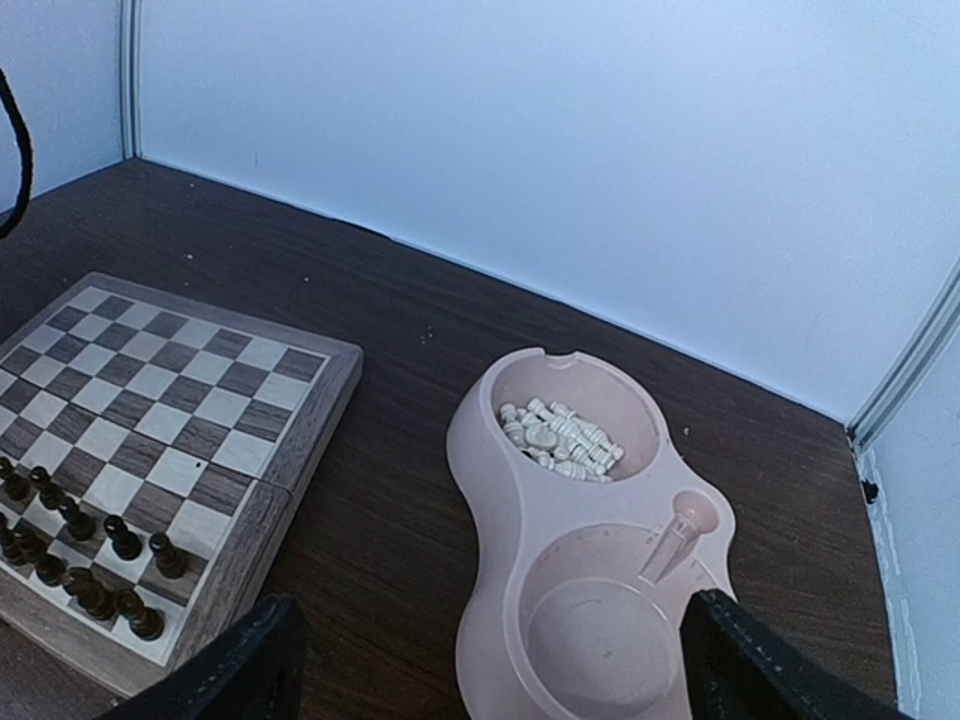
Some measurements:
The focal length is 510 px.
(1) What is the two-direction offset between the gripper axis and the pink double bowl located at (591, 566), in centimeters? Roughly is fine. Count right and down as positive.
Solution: [6, 14]
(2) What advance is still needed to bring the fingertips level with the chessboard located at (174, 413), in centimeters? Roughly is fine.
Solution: 18
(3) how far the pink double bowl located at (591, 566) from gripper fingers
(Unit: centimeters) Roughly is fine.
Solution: 20
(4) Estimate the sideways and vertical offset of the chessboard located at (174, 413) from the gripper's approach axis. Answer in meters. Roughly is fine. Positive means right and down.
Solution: [-0.20, 0.06]
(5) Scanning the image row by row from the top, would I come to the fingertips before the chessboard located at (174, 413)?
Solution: no
